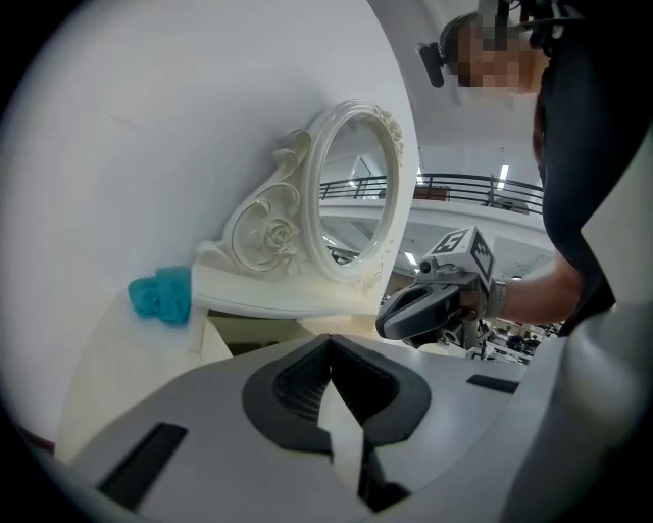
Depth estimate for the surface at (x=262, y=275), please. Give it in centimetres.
Roughly 29.7 cm from the viewpoint.

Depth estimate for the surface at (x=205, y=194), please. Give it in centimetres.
Roughly 21.5 cm from the viewpoint.

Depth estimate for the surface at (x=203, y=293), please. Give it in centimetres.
Roughly 13.2 cm from the viewpoint.

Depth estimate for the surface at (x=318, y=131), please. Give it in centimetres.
Roughly 29.1 cm from the viewpoint.

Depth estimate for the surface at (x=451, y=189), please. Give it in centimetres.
Roughly 248.9 cm from the viewpoint.

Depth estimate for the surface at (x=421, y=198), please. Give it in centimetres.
Roughly 286.4 cm from the viewpoint.

